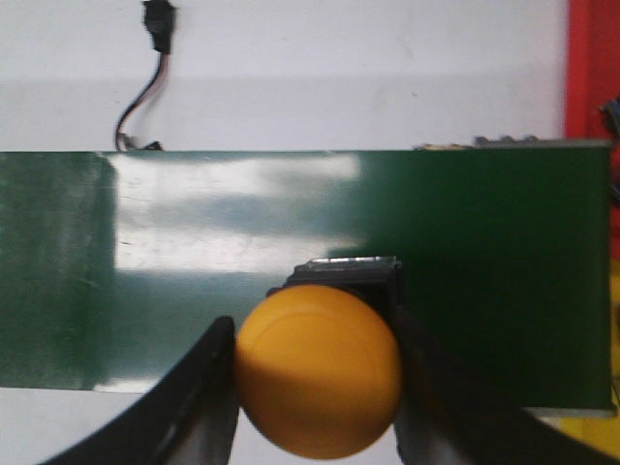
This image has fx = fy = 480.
- camera to the spot at (x=370, y=342) distance pls
(in centimeters)
- Maybe 9.4 cm.
- camera to the spot at (x=304, y=157) distance pls
(in centimeters)
- Maybe 28.7 cm.
- camera to the spot at (x=244, y=357) distance pls
(in centimeters)
- Maybe 9.7 cm.
- camera to the spot at (x=50, y=75) distance pls
(in centimeters)
- Maybe 38.7 cm.
- camera to the spot at (x=44, y=94) distance pls
(in centimeters)
- Maybe 38.6 cm.
- camera to the spot at (x=322, y=157) distance pls
(in centimeters)
- Maybe 28.6 cm.
- what is distance between the spot at (x=304, y=157) and the spot at (x=322, y=157)
(in centimeters)
- roughly 1.1 cm
- What's the distance from my viewpoint to the spot at (x=483, y=118)? (in centimeters)
- Somewhere near 34.7 cm.
